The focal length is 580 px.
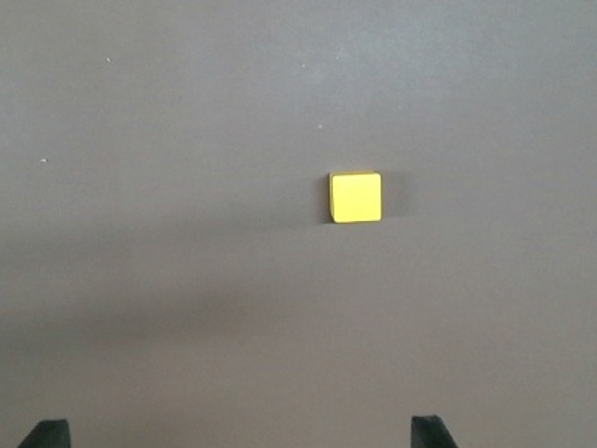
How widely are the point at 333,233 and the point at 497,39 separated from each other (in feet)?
0.910

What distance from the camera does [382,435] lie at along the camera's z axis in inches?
27.91

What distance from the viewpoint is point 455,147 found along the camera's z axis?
649mm

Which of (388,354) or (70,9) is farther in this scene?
(388,354)

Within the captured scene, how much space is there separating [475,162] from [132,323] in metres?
0.439

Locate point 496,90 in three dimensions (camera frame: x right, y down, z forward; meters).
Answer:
(0.217, -0.147, 0.639)

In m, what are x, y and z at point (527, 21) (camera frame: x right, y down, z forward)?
(0.247, -0.219, 0.626)

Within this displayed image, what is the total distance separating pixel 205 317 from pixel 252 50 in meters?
0.311

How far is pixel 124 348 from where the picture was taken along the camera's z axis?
2.250ft

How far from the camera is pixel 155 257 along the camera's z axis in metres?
0.667

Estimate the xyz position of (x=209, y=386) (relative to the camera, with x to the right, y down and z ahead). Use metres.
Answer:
(-0.107, 0.195, 0.696)

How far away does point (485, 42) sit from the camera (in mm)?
629

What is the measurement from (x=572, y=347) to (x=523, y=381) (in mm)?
70

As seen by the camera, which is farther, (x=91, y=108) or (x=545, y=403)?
(x=545, y=403)

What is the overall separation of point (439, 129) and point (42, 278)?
489mm

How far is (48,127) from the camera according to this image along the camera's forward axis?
0.640 m

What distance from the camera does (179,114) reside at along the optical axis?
639 mm

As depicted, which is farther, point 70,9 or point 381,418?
point 381,418

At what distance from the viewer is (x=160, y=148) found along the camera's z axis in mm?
646

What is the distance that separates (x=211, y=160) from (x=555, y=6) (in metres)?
0.410

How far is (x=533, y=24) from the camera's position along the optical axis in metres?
0.627
